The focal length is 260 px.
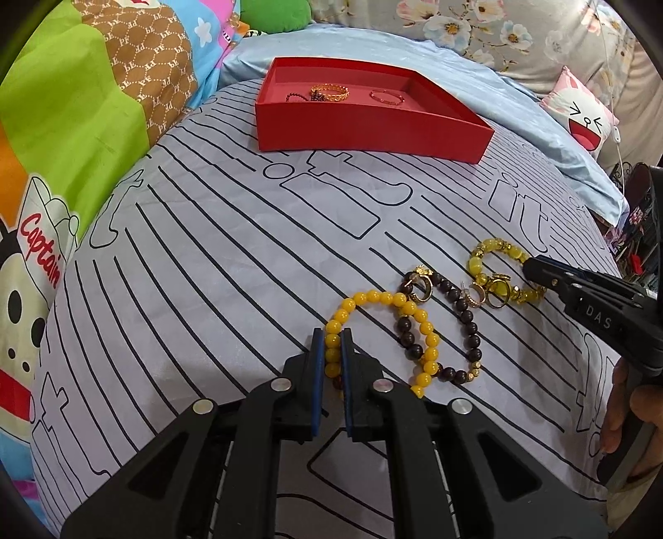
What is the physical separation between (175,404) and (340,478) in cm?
8.9

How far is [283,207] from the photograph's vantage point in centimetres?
17.3

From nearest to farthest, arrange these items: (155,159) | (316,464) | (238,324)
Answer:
(316,464) → (238,324) → (155,159)

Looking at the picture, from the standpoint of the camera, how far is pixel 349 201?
183 mm

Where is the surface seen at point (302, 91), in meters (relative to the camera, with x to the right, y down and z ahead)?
(-0.043, -0.263, 0.309)

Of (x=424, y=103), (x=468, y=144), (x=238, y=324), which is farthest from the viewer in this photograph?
(x=424, y=103)

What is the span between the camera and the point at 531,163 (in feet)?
0.96

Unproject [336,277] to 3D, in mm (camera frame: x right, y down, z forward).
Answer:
(3, 4, 149)

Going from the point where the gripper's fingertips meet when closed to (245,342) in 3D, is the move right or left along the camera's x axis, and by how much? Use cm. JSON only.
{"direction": "left", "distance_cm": 4.4}

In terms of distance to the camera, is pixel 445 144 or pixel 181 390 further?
pixel 445 144

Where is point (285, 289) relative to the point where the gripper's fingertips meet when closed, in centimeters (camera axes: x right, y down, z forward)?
(-2.5, -2.4, 1.1)

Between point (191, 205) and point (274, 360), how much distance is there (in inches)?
5.11

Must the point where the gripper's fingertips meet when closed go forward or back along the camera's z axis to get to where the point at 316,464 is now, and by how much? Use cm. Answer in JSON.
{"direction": "back", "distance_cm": 3.7}

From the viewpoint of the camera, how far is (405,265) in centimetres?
15.8

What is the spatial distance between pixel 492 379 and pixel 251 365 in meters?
0.14

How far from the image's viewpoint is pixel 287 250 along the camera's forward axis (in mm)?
155

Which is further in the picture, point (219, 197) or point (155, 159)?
point (155, 159)

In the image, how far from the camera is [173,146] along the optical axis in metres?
0.21

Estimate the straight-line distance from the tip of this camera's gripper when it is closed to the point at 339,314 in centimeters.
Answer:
1.2

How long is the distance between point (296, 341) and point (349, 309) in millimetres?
32

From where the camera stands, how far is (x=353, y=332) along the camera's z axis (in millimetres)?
132

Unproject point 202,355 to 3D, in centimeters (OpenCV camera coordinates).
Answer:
(-6.7, 4.5, 11.5)

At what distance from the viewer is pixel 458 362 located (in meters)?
0.13

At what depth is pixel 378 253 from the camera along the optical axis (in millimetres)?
160

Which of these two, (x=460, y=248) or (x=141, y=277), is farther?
(x=460, y=248)

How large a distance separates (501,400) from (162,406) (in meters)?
0.19

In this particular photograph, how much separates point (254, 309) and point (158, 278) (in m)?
0.07
